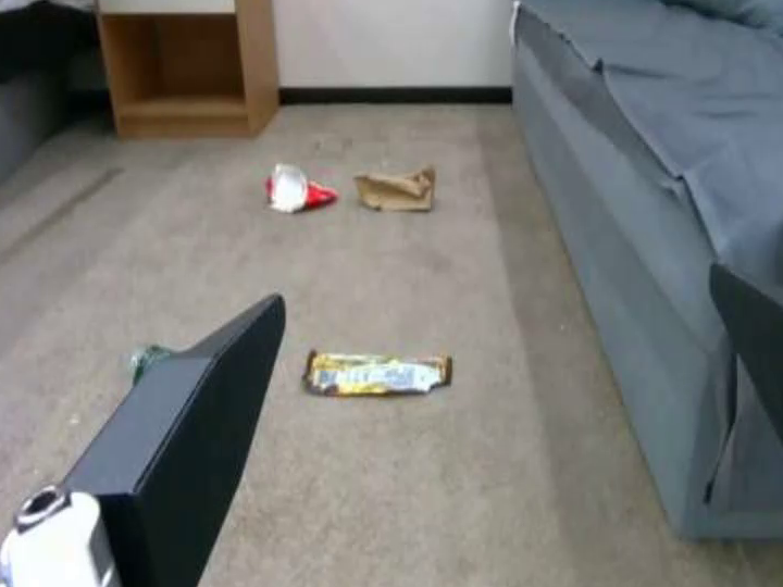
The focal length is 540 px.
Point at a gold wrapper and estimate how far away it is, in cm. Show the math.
Pixel: (377, 374)
Edge pixels: (305, 373), (450, 378)
Apparent size = sqrt((450 - 305)**2 + (378 - 373)**2) = 145 px
Actual size ~ 20.6 cm
Depth = focal length * actual size / apparent size = 540 * 20.6 / 145 = 76.7 cm
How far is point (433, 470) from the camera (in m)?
0.63
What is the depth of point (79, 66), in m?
1.70
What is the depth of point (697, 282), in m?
0.46
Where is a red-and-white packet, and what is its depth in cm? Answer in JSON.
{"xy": [297, 191], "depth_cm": 119.4}
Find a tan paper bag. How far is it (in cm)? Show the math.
Pixel: (397, 189)
Edge pixels: (357, 189), (434, 189)
Apparent size = 434 - 357 = 77 px
Actual size ~ 17.3 cm
Depth = focal length * actual size / apparent size = 540 * 17.3 / 77 = 121.3 cm
